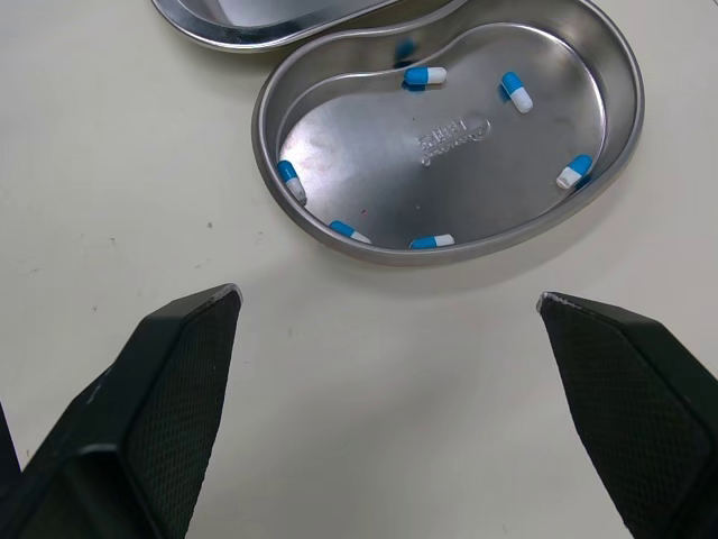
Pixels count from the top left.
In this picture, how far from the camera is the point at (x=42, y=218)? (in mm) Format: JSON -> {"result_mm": 190}
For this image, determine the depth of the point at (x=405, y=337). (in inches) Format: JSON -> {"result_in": 7.1}
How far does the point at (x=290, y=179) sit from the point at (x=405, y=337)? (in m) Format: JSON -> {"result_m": 0.083}
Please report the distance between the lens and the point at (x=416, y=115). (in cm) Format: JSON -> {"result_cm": 20.8}
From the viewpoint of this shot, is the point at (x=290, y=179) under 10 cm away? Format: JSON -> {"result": false}
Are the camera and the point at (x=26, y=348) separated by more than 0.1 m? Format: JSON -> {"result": true}
